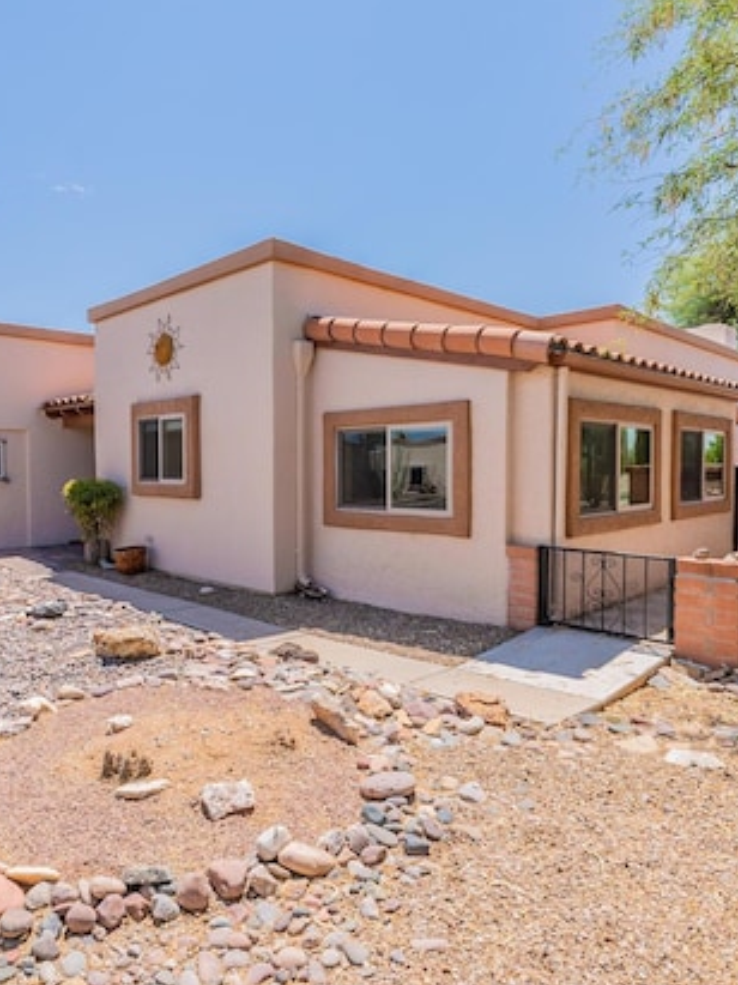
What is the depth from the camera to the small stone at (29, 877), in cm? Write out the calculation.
Edges: (5, 875), (61, 875)
Actual size across the line of sight ≈ 27.1 cm
Size in the image = 61 - 5 = 56 px
Focal length ≈ 660 px
Distance from the camera = focal length * actual size / size in the image = 660 * 27.1 / 56 = 319.4 cm
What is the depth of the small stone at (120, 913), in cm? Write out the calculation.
Edges: (97, 921), (143, 898)
Actual size across the line of sight ≈ 23.4 cm
Size in the image = sqrt((143 - 97)^2 + (921 - 898)^2) = 51 px
Distance from the camera = focal length * actual size / size in the image = 660 * 23.4 / 51 = 302.8 cm
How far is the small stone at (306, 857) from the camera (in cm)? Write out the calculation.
Edges: (279, 851), (333, 869)
Actual size across the line of sight ≈ 28.7 cm
Size in the image = sqrt((333 - 279)^2 + (869 - 851)^2) = 57 px
Distance from the camera = focal length * actual size / size in the image = 660 * 28.7 / 57 = 332.3 cm
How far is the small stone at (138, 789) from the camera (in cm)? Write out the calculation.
Edges: (114, 794), (170, 783)
Actual size across the line of sight ≈ 34.5 cm
Size in the image = sqrt((170 - 114)^2 + (794 - 783)^2) = 57 px
Distance from the camera = focal length * actual size / size in the image = 660 * 34.5 / 57 = 399.5 cm
